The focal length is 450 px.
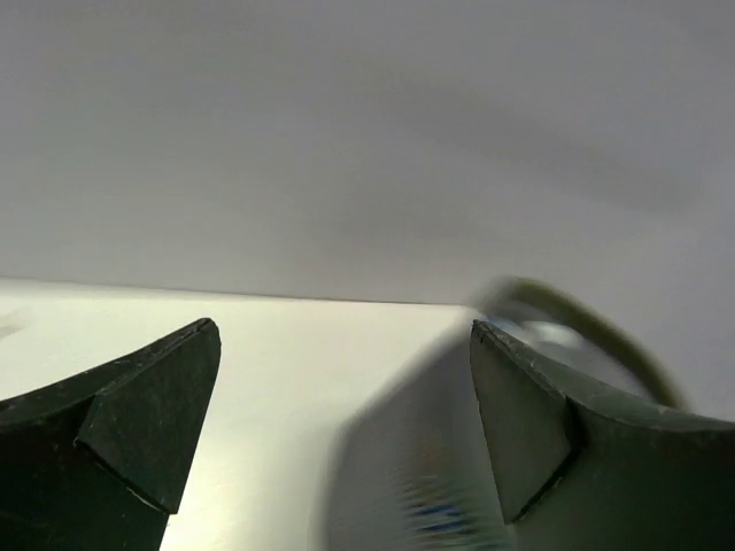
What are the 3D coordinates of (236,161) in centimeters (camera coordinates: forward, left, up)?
(41.7, 11.4, 11.0)

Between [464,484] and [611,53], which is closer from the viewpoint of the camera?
[464,484]

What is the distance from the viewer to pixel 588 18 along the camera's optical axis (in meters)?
0.370

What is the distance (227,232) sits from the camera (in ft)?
1.627

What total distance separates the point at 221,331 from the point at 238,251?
103mm

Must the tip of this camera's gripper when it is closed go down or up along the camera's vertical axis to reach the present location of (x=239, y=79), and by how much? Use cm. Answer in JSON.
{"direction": "up", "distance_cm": 17.3}

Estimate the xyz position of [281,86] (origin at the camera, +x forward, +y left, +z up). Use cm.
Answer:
(36.3, 6.2, 15.6)

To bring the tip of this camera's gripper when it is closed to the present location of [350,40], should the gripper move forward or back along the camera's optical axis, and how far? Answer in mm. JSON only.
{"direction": "forward", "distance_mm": 194}

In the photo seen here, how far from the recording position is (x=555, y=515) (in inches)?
3.31

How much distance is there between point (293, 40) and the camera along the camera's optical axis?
1.095ft

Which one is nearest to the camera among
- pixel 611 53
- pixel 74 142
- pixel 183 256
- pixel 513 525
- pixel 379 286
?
pixel 513 525

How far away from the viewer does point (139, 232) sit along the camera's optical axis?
46.6 centimetres

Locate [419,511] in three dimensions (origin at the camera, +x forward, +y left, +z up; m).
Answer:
(0.377, -0.051, -0.195)

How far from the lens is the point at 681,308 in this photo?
2.480 ft

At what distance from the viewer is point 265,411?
1.724 ft

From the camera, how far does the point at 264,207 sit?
47.5 centimetres

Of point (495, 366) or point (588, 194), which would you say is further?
point (588, 194)

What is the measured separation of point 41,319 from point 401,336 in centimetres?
46.3

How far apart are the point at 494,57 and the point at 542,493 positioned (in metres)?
0.381

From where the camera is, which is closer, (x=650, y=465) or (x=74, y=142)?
(x=650, y=465)

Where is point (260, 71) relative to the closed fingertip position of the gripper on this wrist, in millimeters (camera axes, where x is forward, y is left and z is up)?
(199, 71, 178)

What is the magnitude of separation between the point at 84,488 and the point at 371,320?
2.011 ft

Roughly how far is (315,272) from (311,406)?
0.171m

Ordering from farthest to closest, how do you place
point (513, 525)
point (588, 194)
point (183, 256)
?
point (588, 194), point (183, 256), point (513, 525)

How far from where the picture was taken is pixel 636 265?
0.784 m

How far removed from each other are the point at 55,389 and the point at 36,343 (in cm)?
44.2

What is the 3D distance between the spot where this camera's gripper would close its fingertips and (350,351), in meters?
0.494
